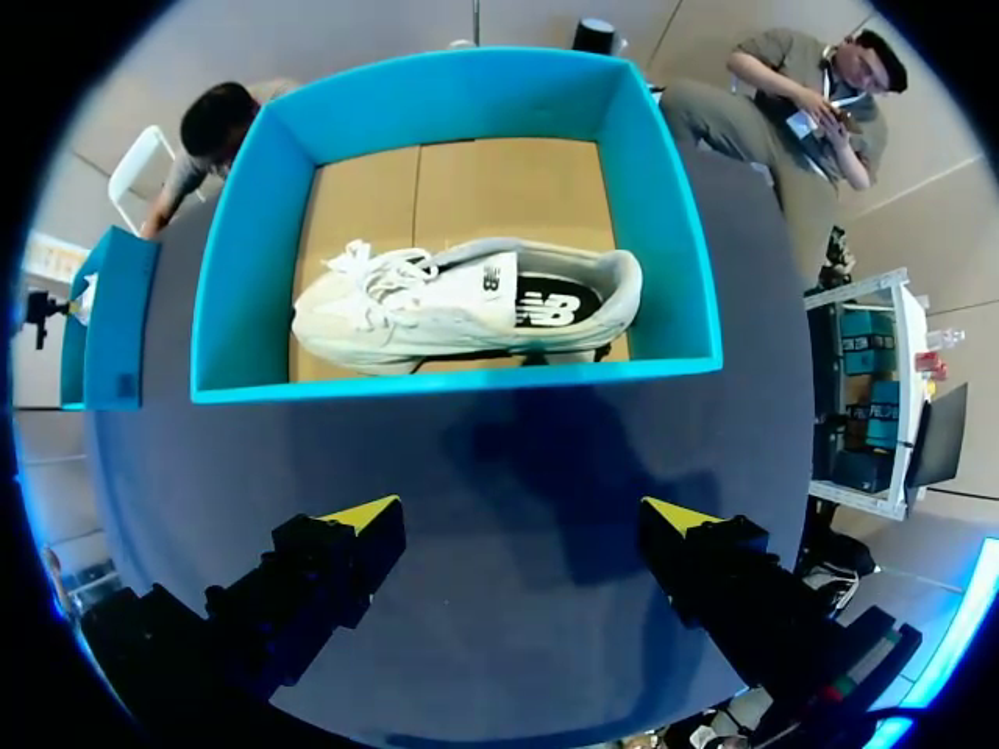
Input: Which side of the black insole, left or right in the camera view, faces away from the white sneaker?
Output: right
Input: After the wrist spins the camera half a turn around its viewing axis, where would the white sneaker be relative to the black insole: right or left?
Output: right
